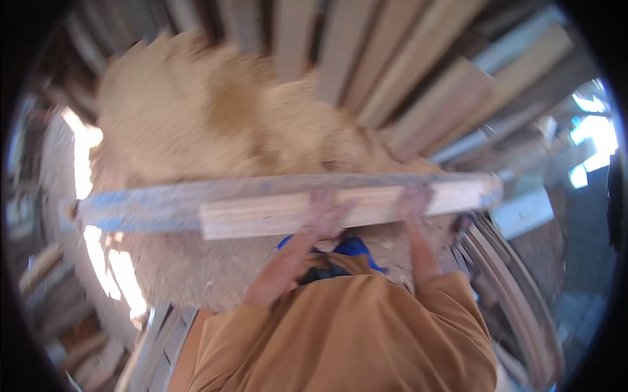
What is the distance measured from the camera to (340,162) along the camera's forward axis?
1.02 meters

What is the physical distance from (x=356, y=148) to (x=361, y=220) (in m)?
0.58

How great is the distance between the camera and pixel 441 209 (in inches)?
24.20

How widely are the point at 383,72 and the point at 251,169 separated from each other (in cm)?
66.5

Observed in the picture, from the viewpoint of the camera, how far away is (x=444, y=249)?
4.656 ft

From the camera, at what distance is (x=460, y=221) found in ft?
4.32

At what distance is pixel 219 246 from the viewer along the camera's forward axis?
1.28 metres

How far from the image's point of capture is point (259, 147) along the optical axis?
78.4 centimetres

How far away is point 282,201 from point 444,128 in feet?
2.87

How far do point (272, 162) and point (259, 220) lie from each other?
0.35m

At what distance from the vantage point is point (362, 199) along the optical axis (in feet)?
1.93

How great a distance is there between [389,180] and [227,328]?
648 millimetres

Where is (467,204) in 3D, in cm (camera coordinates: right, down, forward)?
(62.4, 2.0, 64.7)

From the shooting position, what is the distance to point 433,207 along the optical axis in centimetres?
60.5

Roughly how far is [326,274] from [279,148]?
22.56 inches

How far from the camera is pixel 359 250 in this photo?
30.10 inches

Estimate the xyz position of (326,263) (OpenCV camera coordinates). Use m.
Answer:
(0.032, 0.173, 0.525)

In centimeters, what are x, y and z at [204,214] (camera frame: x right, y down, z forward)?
(-33.6, 4.7, 55.3)
